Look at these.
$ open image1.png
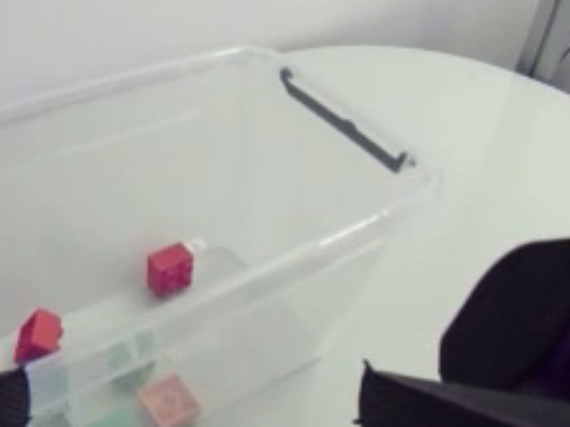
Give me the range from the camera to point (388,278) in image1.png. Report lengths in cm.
51.4 cm
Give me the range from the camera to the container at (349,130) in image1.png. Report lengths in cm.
38.1 cm
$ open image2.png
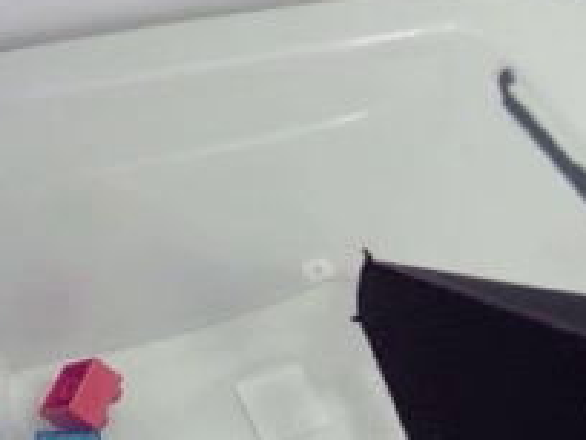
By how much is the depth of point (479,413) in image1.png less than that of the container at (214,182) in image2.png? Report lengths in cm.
21.5 cm
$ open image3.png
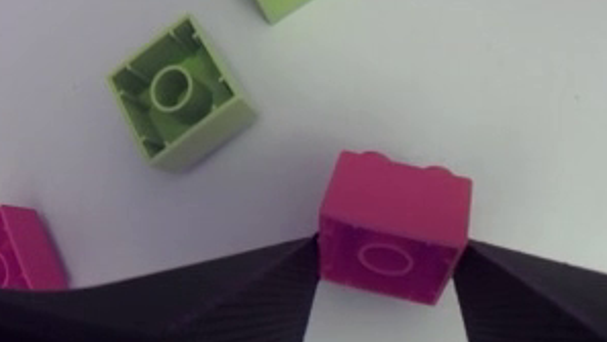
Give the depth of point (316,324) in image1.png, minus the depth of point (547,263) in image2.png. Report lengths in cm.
6.3 cm
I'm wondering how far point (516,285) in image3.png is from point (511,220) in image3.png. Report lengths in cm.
4.6 cm
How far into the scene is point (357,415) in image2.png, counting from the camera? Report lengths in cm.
36.0 cm
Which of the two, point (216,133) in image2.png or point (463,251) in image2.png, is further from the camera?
point (463,251) in image2.png
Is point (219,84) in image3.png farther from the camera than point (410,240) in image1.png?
no
